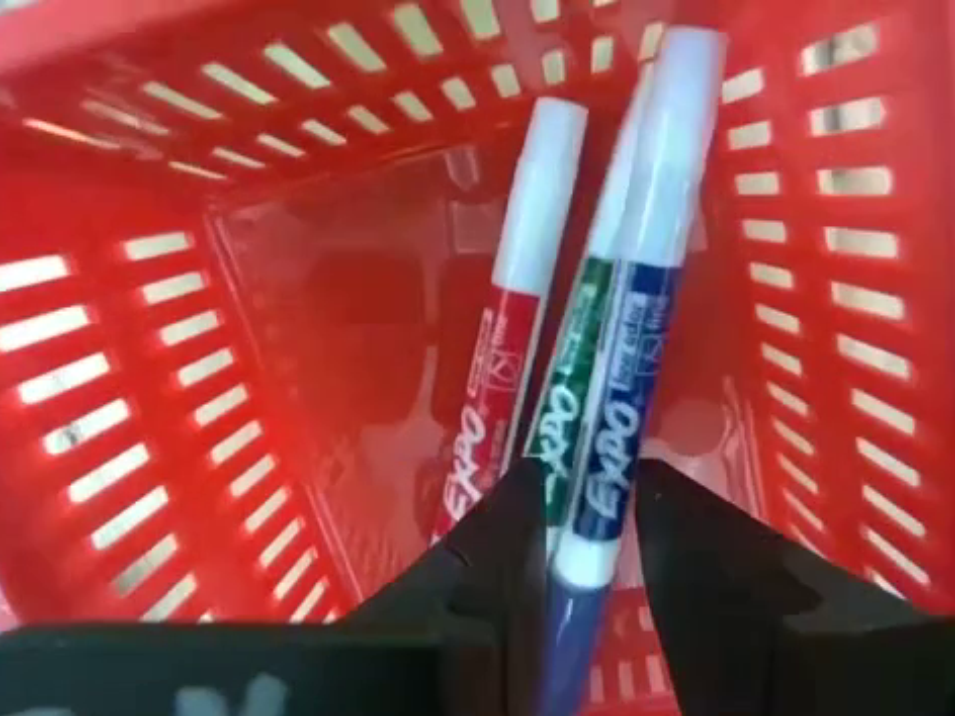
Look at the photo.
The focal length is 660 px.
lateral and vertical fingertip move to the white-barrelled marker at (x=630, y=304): right 6 mm and up 29 mm
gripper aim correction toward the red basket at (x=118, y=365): left 69 mm and up 23 mm
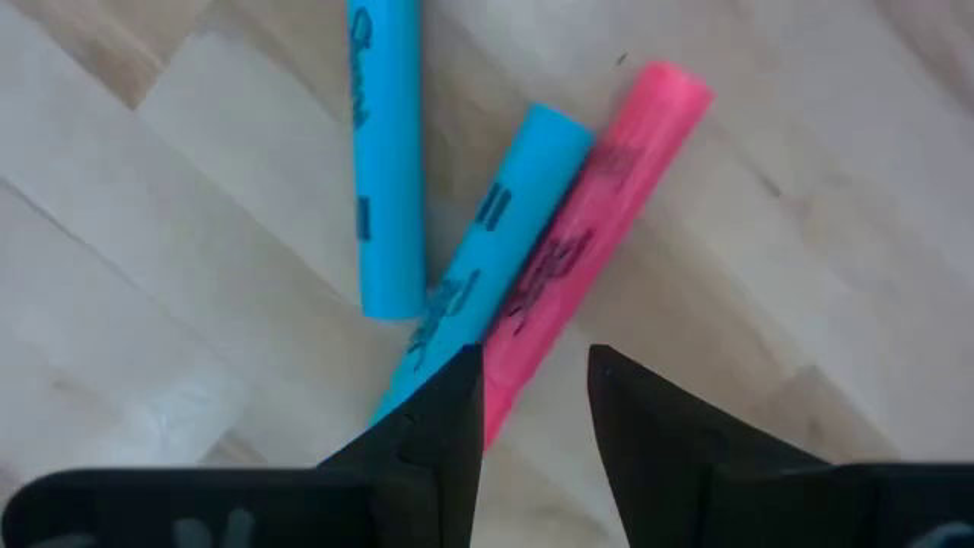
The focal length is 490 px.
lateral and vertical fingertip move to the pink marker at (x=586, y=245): right 14 mm and up 19 mm
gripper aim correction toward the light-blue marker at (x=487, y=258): left 11 mm and up 15 mm
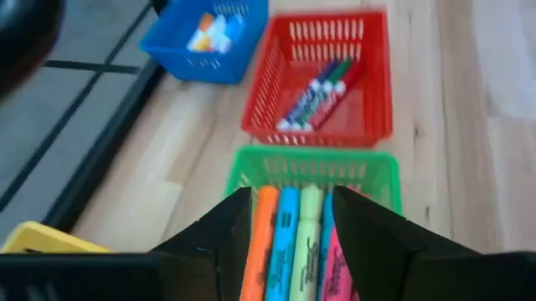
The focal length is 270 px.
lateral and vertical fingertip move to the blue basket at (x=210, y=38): left 87 mm and up 76 mm
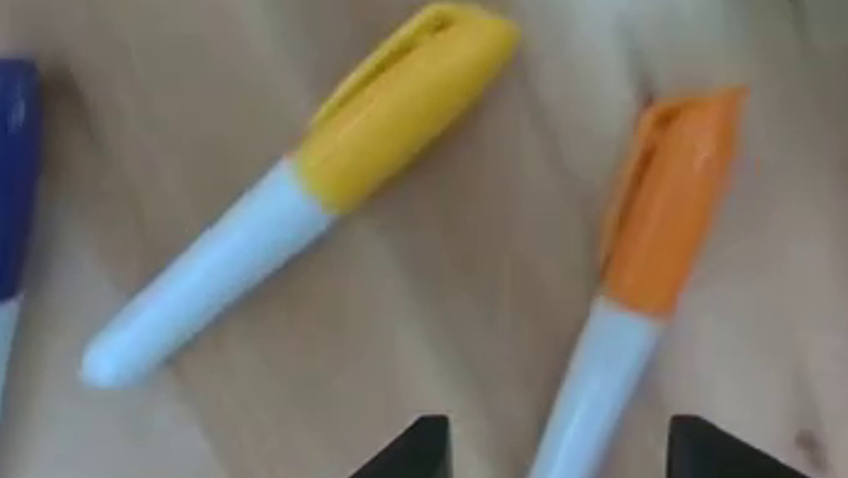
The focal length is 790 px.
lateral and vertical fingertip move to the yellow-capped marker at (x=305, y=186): left 38 mm and up 31 mm
